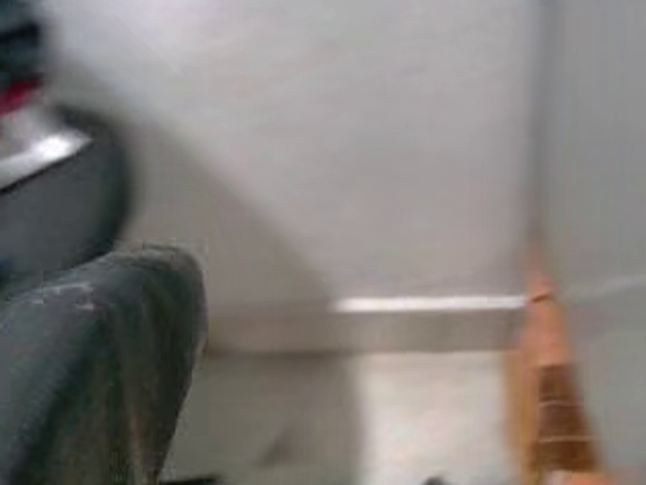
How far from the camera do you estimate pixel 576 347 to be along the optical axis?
789 mm

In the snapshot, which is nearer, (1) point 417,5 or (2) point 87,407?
(2) point 87,407

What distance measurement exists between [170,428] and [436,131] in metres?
0.846

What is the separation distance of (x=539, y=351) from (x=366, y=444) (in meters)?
0.260

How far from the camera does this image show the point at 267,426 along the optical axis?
40.92 inches

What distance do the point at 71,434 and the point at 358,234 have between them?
0.943m

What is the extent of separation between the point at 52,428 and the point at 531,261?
3.159ft

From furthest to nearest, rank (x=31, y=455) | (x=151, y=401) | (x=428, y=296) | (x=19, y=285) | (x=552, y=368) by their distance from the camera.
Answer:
(x=428, y=296), (x=552, y=368), (x=19, y=285), (x=151, y=401), (x=31, y=455)

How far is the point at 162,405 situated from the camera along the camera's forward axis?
92mm

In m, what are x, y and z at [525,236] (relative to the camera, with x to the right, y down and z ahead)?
(0.246, -0.007, 0.996)

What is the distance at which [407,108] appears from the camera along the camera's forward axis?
0.902 meters

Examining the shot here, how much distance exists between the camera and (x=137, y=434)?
0.083 m

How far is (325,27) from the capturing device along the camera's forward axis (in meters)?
0.857

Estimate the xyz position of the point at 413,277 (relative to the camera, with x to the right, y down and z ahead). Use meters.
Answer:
(0.116, 0.044, 1.047)

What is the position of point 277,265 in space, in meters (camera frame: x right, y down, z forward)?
(-0.052, 0.028, 1.045)

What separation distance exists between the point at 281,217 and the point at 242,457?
286 millimetres

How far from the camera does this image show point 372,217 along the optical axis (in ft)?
3.253

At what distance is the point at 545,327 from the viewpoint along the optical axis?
0.875 m

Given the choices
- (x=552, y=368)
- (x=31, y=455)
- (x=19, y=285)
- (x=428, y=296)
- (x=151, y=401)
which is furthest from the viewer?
(x=428, y=296)

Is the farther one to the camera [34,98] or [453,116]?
[453,116]

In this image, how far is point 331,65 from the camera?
2.887 feet

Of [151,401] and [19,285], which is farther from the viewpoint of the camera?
[19,285]

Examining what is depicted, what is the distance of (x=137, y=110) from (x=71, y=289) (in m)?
0.876
